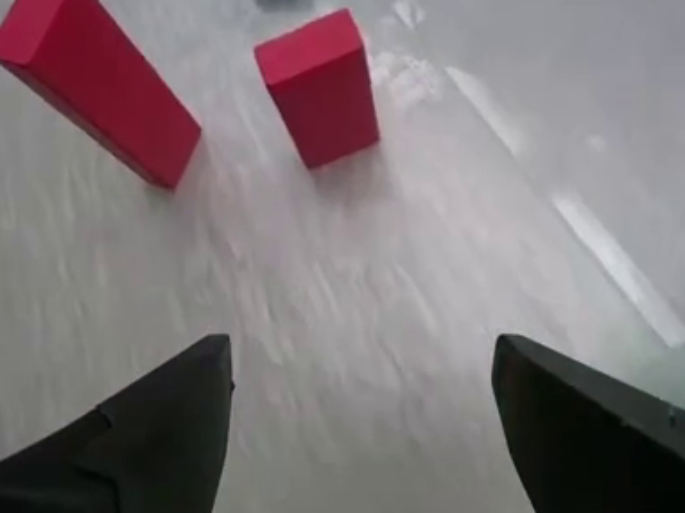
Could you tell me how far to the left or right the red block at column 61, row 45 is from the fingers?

Left: 7.9 centimeters

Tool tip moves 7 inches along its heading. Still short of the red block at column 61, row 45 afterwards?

No

